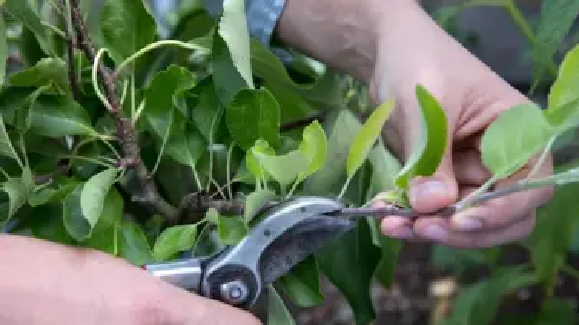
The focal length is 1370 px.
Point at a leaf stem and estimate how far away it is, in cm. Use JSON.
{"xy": [152, 48], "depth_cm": 73.3}
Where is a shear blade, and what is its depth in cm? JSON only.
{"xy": [300, 244], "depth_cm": 70.1}
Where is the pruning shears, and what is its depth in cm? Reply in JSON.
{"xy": [257, 258], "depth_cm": 68.7}
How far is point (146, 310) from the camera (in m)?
0.649
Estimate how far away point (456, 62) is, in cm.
75.4
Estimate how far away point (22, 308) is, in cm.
64.5
